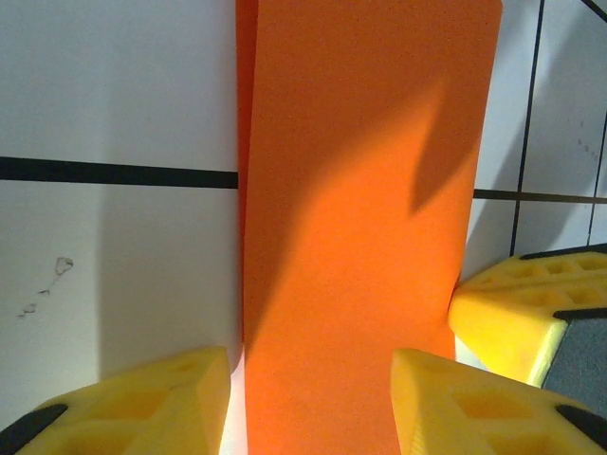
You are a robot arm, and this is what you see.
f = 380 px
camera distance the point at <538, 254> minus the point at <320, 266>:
5.2 cm
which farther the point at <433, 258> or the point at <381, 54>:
the point at <433, 258>
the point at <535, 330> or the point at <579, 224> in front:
the point at <535, 330>
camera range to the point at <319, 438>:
11.7 cm
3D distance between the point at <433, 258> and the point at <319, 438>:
7.2 cm
